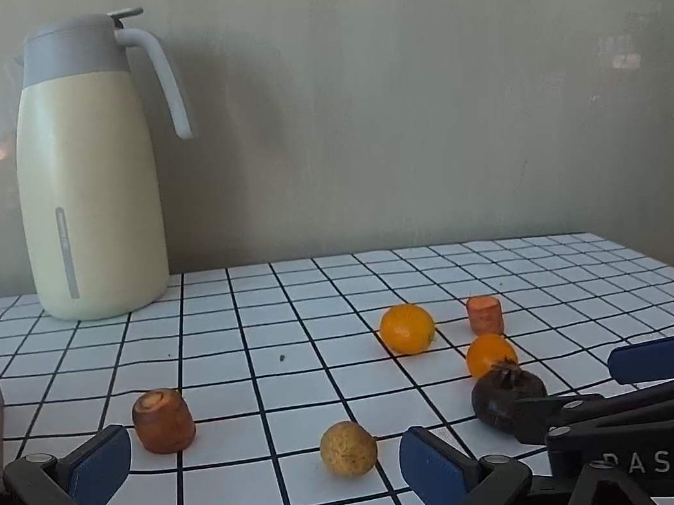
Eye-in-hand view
The camera sees the grey lid at a depth of 13.2 inches.
The small tan-brown round fruit at pixel x=347, y=445 is approximately 1.0 inches in width.
